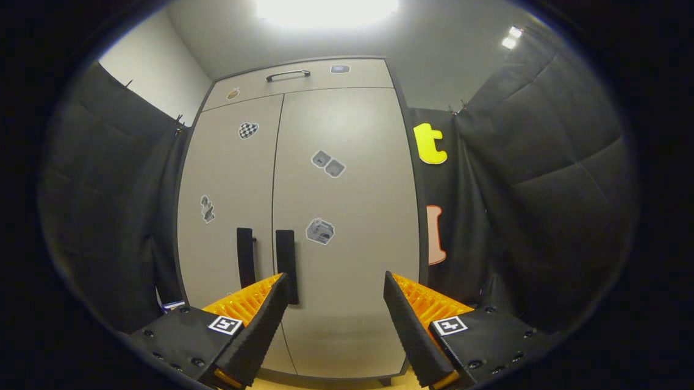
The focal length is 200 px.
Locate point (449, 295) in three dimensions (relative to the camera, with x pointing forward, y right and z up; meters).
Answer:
(0.791, 0.535, -0.588)

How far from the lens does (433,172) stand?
96.6cm

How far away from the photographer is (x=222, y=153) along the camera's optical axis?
0.354 m

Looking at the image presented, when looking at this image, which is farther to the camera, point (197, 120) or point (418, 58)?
point (418, 58)

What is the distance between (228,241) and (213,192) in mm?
120

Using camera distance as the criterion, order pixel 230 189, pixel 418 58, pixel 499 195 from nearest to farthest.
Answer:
pixel 230 189 < pixel 499 195 < pixel 418 58

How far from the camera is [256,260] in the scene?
0.305 meters

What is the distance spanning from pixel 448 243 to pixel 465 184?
0.371 metres

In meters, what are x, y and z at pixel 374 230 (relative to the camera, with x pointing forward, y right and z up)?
(0.311, 0.044, -0.066)

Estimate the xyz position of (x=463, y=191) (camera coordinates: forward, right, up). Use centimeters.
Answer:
(92.3, 62.7, 2.3)

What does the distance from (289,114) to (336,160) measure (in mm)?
162

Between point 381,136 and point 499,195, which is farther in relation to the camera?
point 499,195

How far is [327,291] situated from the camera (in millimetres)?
293

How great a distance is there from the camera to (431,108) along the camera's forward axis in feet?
3.731

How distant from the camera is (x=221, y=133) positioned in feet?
1.202

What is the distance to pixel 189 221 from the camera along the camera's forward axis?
323mm

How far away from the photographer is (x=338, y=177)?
33.3 centimetres

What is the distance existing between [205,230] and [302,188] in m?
0.233

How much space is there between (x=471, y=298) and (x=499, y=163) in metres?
0.783

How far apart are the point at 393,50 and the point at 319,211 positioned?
160.8 centimetres

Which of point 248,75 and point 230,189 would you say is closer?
point 230,189

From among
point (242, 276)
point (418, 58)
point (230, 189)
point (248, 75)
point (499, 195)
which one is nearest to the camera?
point (242, 276)

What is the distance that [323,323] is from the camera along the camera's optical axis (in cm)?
28.3
